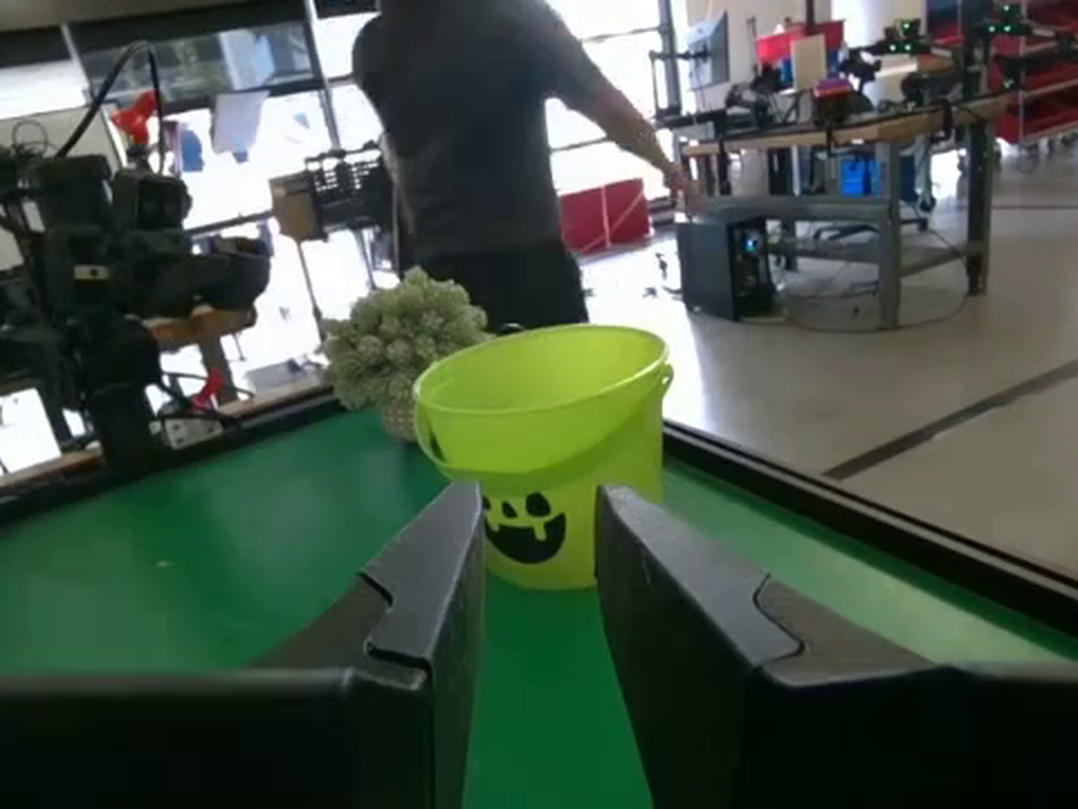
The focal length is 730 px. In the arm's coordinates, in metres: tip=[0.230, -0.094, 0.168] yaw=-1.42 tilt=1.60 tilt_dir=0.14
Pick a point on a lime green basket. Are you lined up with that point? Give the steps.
Lime green basket: at (576, 434)
Going straight down, the gripper lands: below the picture
Error right in the picture ≈ 0.019 m
Error up in the picture ≈ 0.205 m
Picture right, in the arm's axes = (cos(yaw), sin(yaw)) = (cos(-1.42), sin(-1.42)) = (0.150, -0.989)
Picture up, in the arm's axes = (-sin(yaw), cos(yaw)) = (0.989, 0.150)
Move = error right × picture right + error up × picture up = 0.019 × (0.150, -0.989) + 0.205 × (0.989, 0.150) = (0.206, 0.012) m
Goal = tip + move = (0.230, -0.094) + (0.206, 0.012) = (0.436, -0.082) m
Length of the move = √(0.206² + 0.012²) = 0.206 m
Lined up (within 0.02 m)? 0.206 ≥ 0.02, so no
